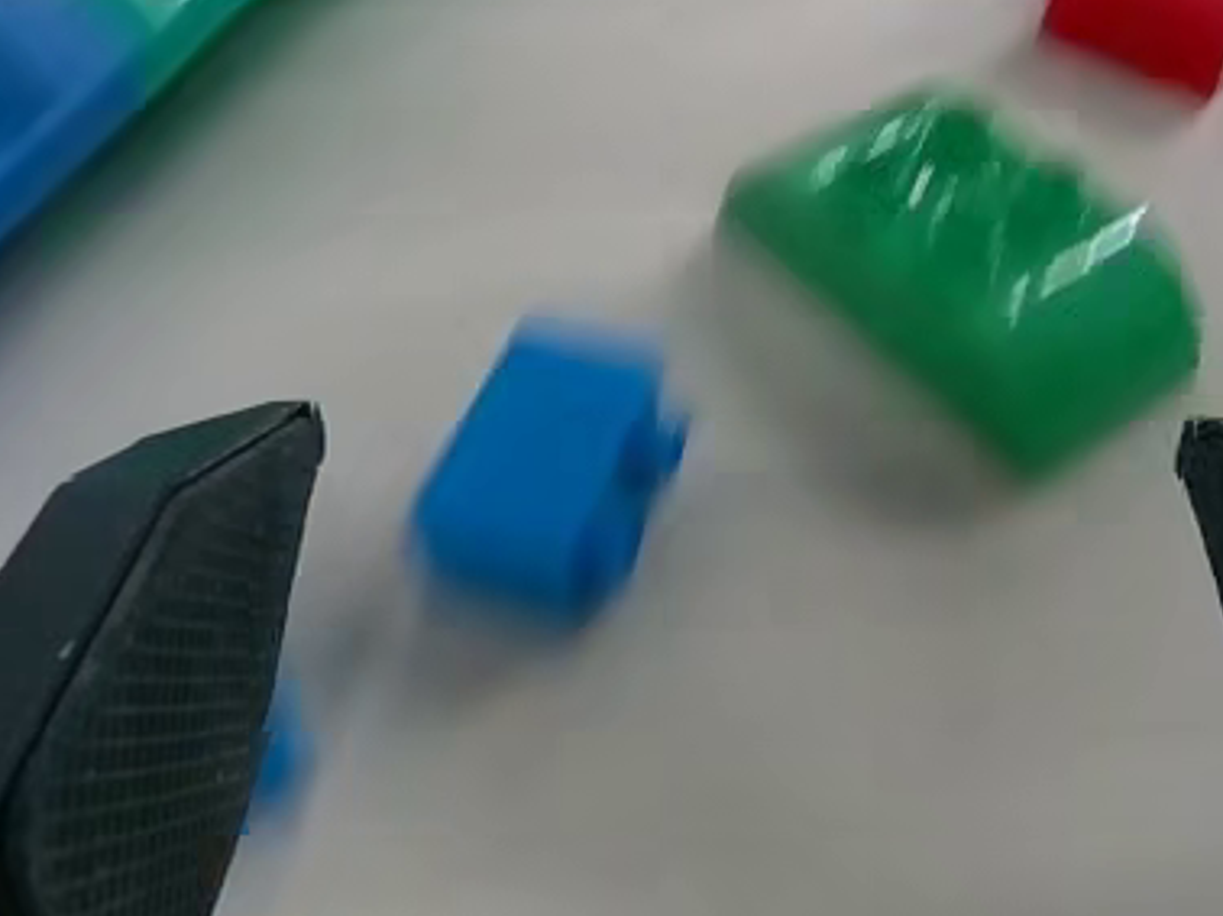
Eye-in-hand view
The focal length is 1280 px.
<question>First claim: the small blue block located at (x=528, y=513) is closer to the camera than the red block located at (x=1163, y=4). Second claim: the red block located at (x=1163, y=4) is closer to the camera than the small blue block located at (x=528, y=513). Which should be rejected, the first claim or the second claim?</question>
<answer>the second claim</answer>
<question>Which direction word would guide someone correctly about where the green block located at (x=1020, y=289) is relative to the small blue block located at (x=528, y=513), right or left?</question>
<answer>right</answer>
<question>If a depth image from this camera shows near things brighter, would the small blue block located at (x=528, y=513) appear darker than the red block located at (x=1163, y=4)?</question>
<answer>no</answer>
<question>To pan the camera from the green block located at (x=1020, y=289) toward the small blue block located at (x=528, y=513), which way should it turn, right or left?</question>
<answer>left</answer>
